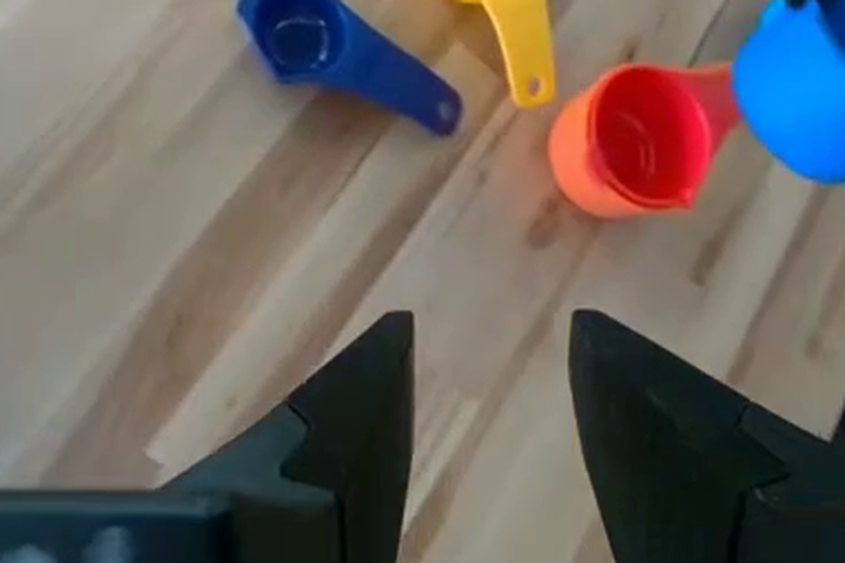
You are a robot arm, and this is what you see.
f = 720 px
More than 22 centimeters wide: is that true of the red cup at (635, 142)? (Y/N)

N

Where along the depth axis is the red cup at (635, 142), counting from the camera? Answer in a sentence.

Measured from the camera, the red cup at (635, 142) is 43.6 centimeters away.

